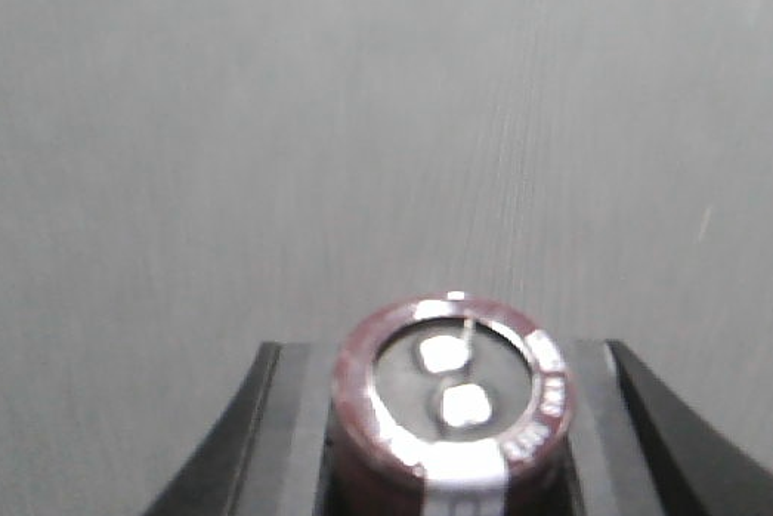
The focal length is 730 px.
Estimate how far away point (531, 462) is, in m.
0.084
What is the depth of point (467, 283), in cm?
20.8
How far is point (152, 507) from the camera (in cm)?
8.0
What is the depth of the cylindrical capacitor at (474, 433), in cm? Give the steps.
Physical span ~ 2.8 cm
Opposite edges: (331, 433), (565, 433)
Span in the image = 565 - 331 = 234 px
Distance = focal length * physical span / span in the image = 730 * 2.8 / 234 = 8.7 cm
